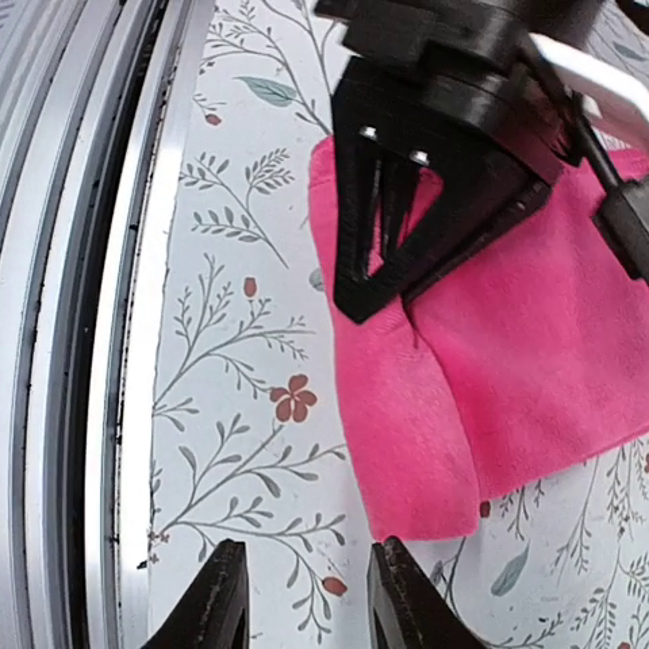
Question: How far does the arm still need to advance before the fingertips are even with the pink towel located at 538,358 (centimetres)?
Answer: 8.6 centimetres

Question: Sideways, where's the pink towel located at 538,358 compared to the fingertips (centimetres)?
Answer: 9.6 centimetres right

